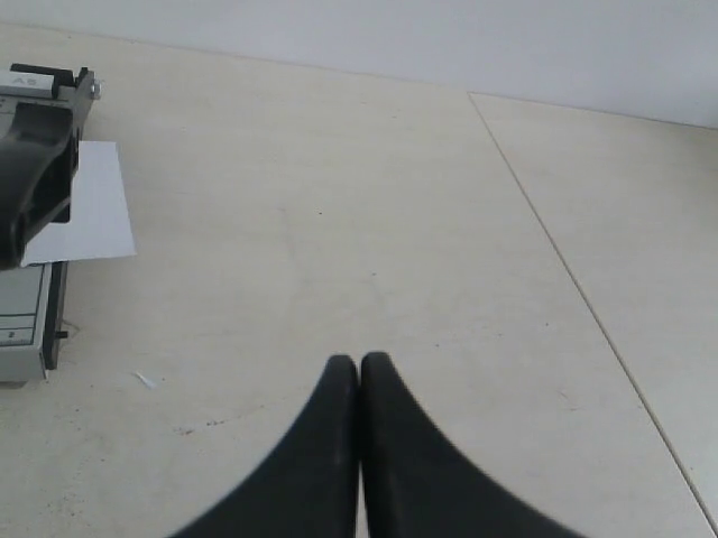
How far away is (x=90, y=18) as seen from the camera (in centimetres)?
53.2

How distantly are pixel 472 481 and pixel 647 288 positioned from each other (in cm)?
52.9

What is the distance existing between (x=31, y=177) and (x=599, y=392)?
402 mm

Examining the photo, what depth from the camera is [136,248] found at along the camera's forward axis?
385 mm

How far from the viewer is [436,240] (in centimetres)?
48.7

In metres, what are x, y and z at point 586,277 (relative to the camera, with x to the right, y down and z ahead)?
(0.212, 0.031, 0.515)

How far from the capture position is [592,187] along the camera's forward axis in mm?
630

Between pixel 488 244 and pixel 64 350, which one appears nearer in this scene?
pixel 64 350

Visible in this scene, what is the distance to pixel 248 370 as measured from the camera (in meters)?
0.347

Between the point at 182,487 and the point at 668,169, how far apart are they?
0.689 m

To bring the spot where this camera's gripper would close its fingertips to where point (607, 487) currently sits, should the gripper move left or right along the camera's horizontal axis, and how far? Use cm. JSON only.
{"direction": "right", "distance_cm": 16.6}

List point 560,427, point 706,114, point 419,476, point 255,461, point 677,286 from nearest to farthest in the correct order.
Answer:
point 419,476
point 255,461
point 560,427
point 677,286
point 706,114

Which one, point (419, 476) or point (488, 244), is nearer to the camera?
point (419, 476)

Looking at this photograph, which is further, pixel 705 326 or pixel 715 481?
pixel 705 326

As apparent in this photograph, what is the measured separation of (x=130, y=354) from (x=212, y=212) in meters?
0.135

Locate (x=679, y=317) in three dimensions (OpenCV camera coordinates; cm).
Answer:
(29.7, 6.8, 51.5)

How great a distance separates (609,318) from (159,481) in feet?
1.251

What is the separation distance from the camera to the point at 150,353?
336 mm

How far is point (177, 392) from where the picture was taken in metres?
0.325

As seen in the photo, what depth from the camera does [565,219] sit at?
57.1cm

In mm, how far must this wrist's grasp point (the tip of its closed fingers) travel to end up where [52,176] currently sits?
148

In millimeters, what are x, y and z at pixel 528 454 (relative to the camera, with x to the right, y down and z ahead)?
(113, 139, 367)

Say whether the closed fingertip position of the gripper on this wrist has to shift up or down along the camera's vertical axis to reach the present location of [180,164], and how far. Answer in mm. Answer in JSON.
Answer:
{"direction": "up", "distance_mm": 97}

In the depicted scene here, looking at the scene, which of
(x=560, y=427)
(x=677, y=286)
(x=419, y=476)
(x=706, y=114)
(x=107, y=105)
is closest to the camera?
(x=419, y=476)

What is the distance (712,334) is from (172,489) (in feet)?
1.578

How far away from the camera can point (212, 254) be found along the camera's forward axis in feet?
1.316

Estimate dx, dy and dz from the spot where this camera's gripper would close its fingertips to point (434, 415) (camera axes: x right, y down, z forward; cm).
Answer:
(5.2, 8.1, 24.5)
